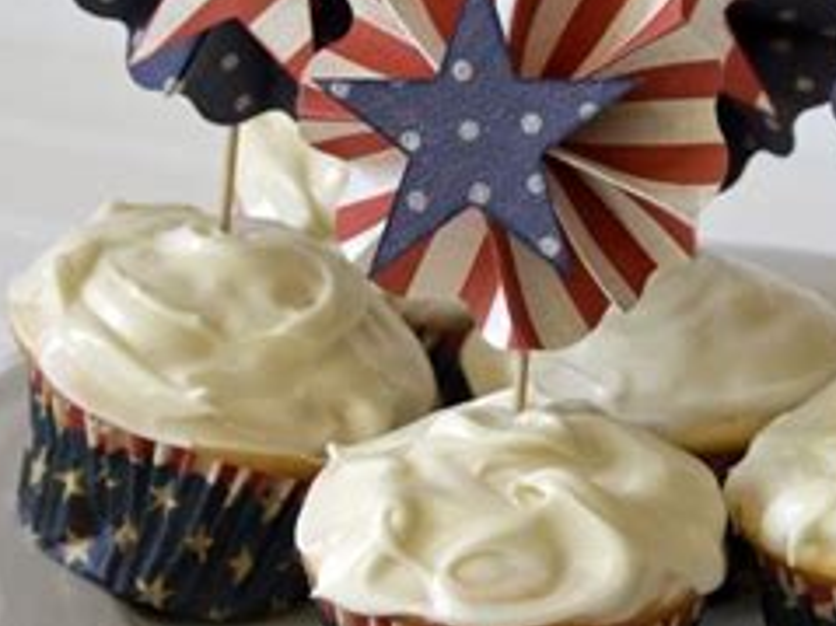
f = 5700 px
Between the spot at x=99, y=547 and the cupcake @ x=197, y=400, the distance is 0.04 meters.
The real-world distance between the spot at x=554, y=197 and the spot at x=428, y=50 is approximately 0.03 meters.
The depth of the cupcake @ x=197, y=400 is 0.99 meters.
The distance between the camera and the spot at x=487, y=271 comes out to 0.94 meters.
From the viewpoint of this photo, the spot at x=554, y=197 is 0.94 meters away.
